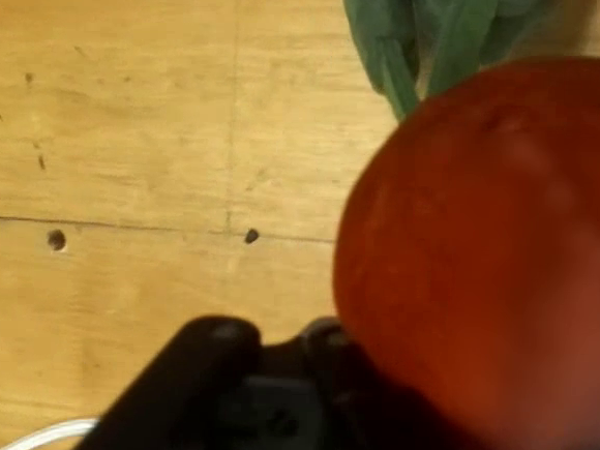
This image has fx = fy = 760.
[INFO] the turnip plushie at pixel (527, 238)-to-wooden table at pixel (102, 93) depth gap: 20.3 centimeters.
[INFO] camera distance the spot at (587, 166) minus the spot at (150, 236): -19.7 centimeters.
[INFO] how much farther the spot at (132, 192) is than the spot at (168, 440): 20.7 centimeters.
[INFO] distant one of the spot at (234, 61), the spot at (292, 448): The spot at (234, 61).
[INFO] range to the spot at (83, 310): 31.8 centimeters.
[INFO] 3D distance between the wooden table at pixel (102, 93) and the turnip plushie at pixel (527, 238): 23.9 centimeters.
